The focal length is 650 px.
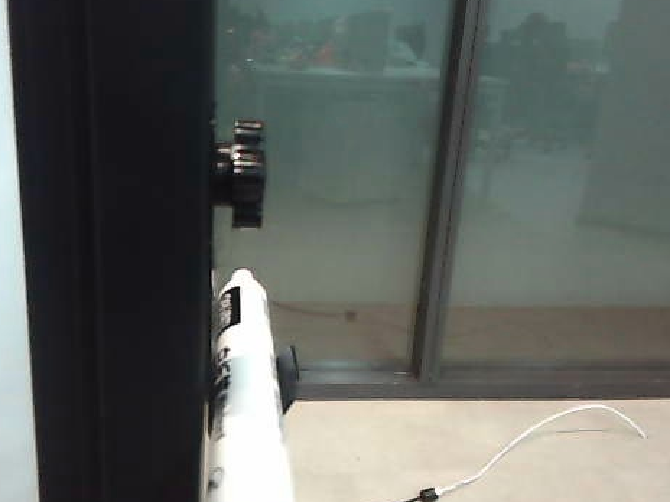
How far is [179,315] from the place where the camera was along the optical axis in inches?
4.98

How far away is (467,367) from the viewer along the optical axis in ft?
5.970

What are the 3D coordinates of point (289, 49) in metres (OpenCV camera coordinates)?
(-0.102, -0.448, 1.471)

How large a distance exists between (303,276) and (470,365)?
21.13 inches

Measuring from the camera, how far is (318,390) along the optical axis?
1.750m

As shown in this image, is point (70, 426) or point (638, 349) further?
point (638, 349)

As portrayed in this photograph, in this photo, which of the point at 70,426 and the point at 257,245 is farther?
the point at 257,245

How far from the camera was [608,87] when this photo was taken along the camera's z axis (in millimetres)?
1591

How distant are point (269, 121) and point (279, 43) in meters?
0.172

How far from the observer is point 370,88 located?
1.525 meters

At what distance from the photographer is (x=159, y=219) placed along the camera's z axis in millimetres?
120

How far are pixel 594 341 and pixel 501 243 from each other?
421 mm

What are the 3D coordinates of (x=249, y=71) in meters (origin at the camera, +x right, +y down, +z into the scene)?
(-0.193, -0.402, 1.474)

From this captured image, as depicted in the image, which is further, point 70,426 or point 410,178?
point 410,178

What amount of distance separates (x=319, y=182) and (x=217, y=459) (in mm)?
1487

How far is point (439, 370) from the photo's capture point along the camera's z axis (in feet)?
5.901

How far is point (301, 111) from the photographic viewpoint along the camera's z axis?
4.999 feet

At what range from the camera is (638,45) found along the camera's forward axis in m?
1.566

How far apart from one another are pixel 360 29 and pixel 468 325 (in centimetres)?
81.1

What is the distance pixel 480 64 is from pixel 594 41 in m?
0.275

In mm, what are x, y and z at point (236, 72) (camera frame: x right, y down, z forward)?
(-221, -399, 1471)
